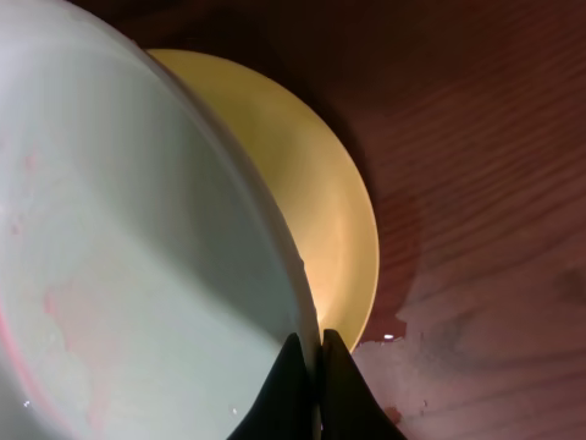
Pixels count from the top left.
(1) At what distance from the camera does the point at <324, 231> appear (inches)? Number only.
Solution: 7.6
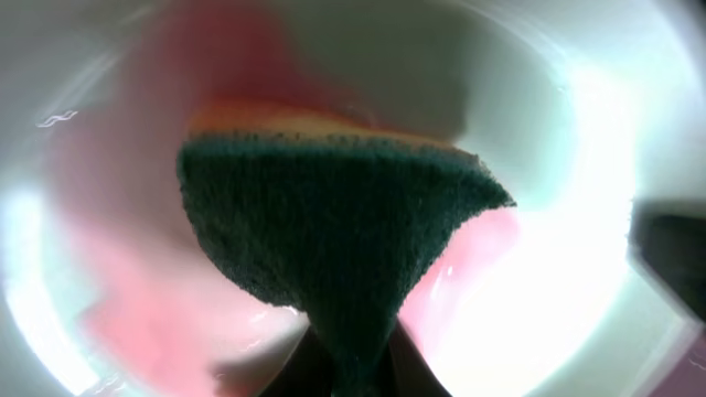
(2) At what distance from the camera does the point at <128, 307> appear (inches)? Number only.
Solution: 3.7
